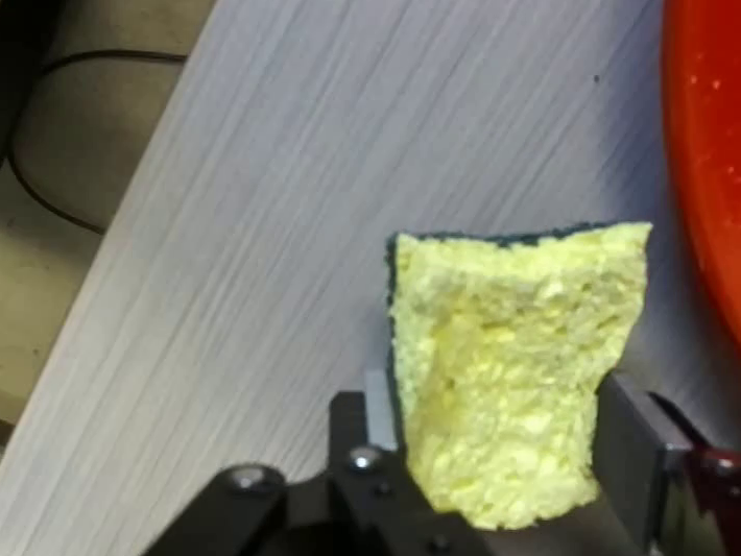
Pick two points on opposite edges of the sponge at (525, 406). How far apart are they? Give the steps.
Physical span ≈ 6.3 cm
Edge pixels: (517, 240), (532, 525)
Apparent span = √((532 − 517)² + (525 − 240)²) = 285 px
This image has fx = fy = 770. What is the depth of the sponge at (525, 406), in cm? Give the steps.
Distance from the camera = focal length × physical span ÷ apparent span = 770 × 6.3 ÷ 285 = 17.0 cm
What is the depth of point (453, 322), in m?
0.15
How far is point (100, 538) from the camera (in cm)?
20.5
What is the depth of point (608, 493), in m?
0.16
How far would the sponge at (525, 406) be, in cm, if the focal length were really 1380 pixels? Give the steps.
Distance from the camera = focal length × physical span ÷ apparent span = 1380 × 6.3 ÷ 285 = 30.5 cm
